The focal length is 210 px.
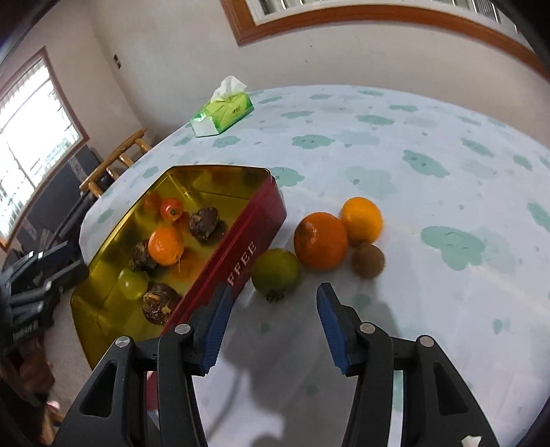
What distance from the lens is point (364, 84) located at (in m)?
0.560

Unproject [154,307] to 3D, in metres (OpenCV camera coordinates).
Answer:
(-0.103, 0.063, 0.153)

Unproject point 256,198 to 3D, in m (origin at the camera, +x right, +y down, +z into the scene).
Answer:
(-0.014, -0.027, 0.160)

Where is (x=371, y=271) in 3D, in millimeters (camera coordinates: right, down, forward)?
(68, 26, 135)

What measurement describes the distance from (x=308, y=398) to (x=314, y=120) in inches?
15.44

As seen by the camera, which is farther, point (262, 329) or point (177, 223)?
point (177, 223)

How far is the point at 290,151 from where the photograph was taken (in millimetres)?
283

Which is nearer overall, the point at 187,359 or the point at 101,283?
the point at 187,359

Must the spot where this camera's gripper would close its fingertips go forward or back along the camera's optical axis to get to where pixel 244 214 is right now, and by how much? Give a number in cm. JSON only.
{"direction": "forward", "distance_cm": 2.3}

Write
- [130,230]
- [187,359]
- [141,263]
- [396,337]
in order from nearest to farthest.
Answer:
[187,359], [396,337], [141,263], [130,230]

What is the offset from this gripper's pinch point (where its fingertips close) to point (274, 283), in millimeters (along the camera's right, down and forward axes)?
(-1, -4, 9)

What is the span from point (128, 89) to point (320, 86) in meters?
2.423

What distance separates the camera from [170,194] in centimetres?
26.8

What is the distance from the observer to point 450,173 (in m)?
0.180

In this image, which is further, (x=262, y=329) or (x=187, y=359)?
(x=262, y=329)

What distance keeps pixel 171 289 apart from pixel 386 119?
0.396 meters

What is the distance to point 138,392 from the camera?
1.88 inches

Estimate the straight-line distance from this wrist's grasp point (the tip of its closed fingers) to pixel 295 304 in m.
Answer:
0.029

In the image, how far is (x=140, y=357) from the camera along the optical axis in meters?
0.061

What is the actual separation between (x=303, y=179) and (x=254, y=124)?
0.785 feet

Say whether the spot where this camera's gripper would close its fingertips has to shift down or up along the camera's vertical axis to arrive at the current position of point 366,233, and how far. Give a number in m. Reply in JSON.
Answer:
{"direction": "up", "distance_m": 0.037}

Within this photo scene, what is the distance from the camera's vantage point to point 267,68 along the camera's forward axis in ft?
2.395

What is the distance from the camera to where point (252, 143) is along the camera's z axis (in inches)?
13.26

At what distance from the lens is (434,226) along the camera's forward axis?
0.151 meters

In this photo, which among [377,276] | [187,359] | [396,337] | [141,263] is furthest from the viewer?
[141,263]

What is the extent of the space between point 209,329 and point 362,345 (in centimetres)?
6.1

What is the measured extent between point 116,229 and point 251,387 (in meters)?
0.230
